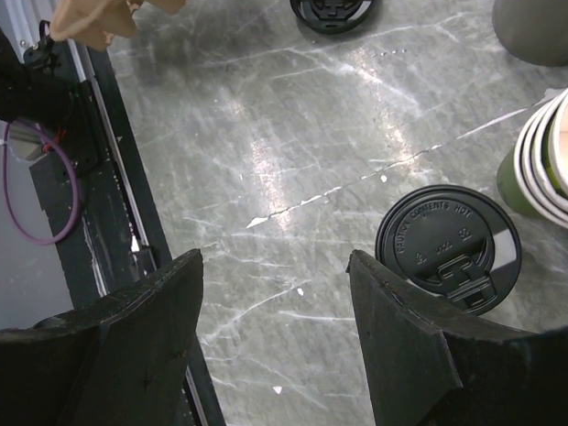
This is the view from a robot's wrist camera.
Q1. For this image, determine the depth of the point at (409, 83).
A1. 13.8 inches

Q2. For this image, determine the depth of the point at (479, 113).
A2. 13.0 inches

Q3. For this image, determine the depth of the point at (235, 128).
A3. 15.9 inches

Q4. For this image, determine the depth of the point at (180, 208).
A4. 16.6 inches

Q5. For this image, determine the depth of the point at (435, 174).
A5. 13.4 inches

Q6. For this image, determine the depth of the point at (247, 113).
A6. 15.8 inches

